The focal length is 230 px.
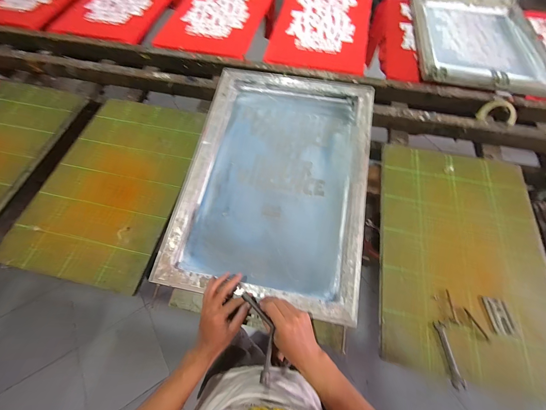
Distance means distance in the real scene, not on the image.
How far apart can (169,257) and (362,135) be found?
2.011 ft

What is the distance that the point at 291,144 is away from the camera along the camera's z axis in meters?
0.680

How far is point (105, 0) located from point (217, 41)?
0.656 meters

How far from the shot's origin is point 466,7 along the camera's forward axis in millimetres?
1081

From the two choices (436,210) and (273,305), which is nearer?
(273,305)

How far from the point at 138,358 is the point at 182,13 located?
6.175 ft

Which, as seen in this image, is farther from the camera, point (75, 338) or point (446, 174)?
point (75, 338)

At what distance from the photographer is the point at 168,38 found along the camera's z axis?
40.30 inches

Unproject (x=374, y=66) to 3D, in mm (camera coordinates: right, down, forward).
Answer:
(503, -682, 1146)

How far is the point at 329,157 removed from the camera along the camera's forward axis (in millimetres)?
667

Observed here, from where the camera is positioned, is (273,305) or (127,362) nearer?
(273,305)

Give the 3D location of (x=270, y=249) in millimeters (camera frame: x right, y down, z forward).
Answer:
(-6, 113, 584)

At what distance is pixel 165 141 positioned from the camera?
0.755 m

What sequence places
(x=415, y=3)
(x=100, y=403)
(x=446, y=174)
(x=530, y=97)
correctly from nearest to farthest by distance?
(x=446, y=174)
(x=530, y=97)
(x=415, y=3)
(x=100, y=403)

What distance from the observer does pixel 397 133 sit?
0.781m

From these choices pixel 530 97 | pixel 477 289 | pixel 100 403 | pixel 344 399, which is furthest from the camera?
pixel 100 403

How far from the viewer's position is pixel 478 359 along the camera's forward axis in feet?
1.603

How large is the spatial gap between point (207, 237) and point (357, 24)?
3.704 feet

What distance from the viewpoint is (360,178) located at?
0.618 m

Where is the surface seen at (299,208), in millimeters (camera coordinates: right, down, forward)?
(72, 9, 624)

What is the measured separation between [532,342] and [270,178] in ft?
2.268

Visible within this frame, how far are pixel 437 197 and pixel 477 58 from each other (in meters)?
0.664

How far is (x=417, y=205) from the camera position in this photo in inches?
25.34
